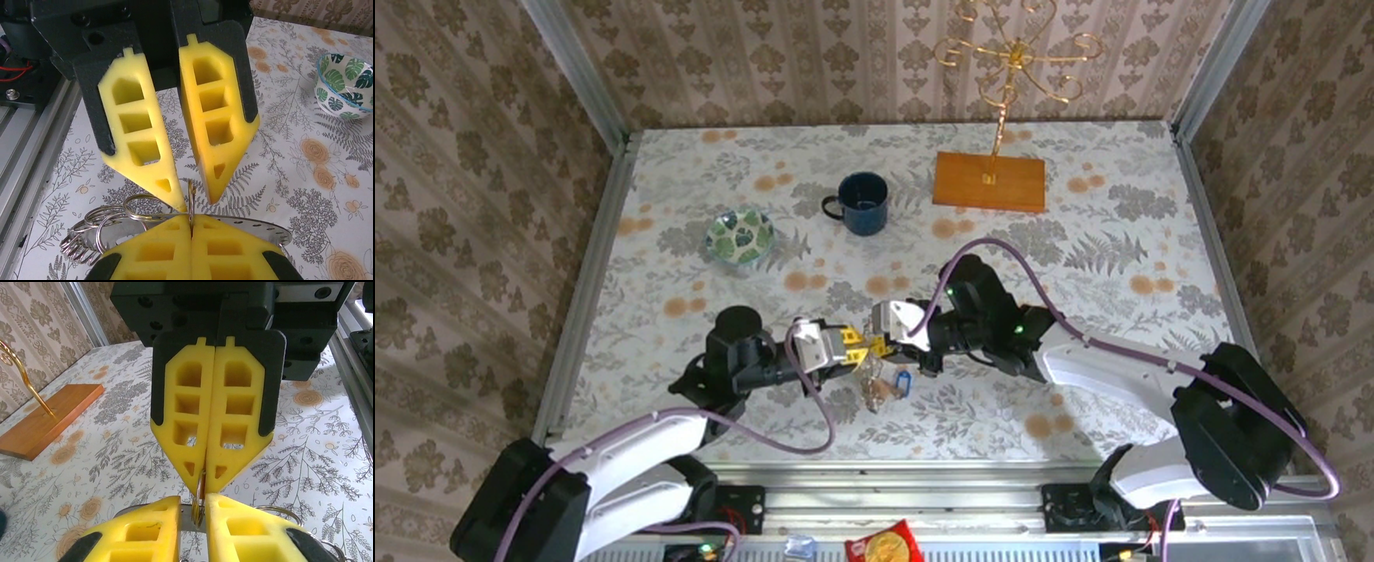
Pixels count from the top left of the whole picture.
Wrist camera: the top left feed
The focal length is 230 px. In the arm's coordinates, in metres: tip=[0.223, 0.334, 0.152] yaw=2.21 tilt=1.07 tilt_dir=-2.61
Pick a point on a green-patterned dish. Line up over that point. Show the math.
Green-patterned dish: pixel (343, 88)
Spot straight below the gripper: (161, 268)
Error right in the image ≈ 0.291 m
Error up in the image ≈ 0.262 m
Image right, in the arm's axes = (cos(yaw), sin(yaw)) = (cos(2.21), sin(2.21)) = (-0.597, 0.803)
Image up, in the arm's axes = (-sin(yaw), cos(yaw)) = (-0.803, -0.597)
Move = error right × image right + error up × image up = 0.291 × (-0.597, 0.803) + 0.262 × (-0.803, -0.597) = (-0.384, 0.077) m
Target = tip + move = (0.223, 0.334) + (-0.384, 0.077) = (-0.161, 0.411) m
Length of the move = √((-0.384)² + 0.077²) = 0.392 m
Lined up to begin with (within 0.02 m)? 0.392 ≥ 0.02, so no
